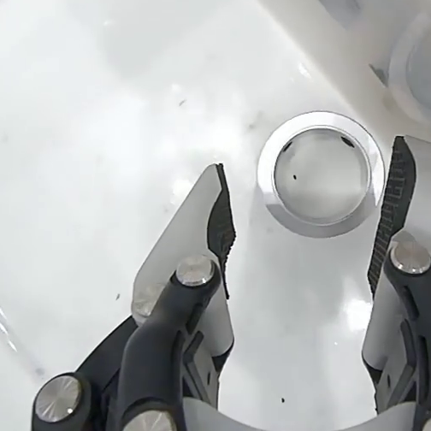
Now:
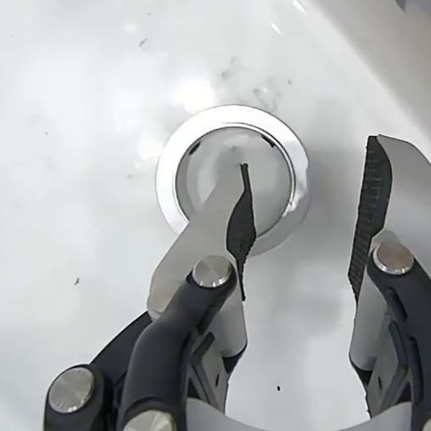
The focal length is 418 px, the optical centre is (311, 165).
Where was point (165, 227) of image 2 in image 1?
hidden
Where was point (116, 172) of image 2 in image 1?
[154, 206]
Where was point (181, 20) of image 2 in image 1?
[213, 83]
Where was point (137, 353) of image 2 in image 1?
on the gripper
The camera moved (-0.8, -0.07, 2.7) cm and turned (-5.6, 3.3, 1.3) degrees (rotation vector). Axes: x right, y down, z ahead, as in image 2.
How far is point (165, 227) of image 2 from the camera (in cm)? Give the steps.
In image 1: hidden, so can't triangulate
Depth by eye ~ 14.6 cm
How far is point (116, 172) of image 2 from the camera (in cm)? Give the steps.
In image 1: (154, 206)
Lens distortion: small
Corrected for the turn = (154, 206) rotated by (5.6, -3.3, -1.3) degrees = (127, 169)
Shift in x = 127 - 116 = 11 px
Pixels from centre = 127 - 311 = -184 px
Depth = (focal length * move right - pixels from centre * move ahead) / shift = (418 * (-0.8) - (-184) * 2.7) / 11 = (-334.4 - (-496.8)) / 11 = 162.4 / 11 = 14.8 cm
